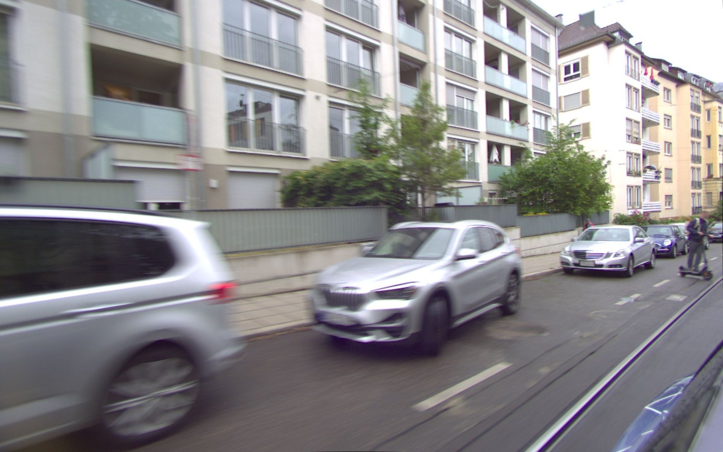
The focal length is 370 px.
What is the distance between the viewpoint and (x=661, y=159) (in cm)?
3933

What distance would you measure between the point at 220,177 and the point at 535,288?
30.4 feet

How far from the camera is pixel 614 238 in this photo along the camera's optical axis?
37.6 feet

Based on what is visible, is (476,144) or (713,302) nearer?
(713,302)

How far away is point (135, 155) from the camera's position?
10170 millimetres

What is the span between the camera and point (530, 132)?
25.0 metres

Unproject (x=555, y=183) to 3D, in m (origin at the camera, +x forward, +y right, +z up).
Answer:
(19.81, 10.52, 1.97)

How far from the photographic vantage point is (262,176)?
1263 centimetres

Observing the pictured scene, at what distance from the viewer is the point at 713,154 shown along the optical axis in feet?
154

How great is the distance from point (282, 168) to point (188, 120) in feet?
25.5

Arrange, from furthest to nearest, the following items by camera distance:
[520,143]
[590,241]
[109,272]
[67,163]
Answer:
[520,143] → [590,241] → [67,163] → [109,272]

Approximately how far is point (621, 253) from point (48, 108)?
15.4 m

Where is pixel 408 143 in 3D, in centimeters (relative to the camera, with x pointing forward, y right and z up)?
(1254, 174, 253)

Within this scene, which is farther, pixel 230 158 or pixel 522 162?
pixel 522 162

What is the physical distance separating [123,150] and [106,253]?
29.2 feet

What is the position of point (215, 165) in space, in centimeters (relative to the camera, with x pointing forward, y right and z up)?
(1137, -429, 166)

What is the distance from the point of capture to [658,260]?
14350 mm

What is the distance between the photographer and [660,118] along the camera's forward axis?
35.6 m

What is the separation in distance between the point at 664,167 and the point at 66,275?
152 ft

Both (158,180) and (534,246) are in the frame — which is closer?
(158,180)

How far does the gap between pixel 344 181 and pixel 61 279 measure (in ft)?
26.8

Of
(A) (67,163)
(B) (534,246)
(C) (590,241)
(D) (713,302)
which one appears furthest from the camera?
(B) (534,246)

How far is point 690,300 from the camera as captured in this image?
23.1 ft
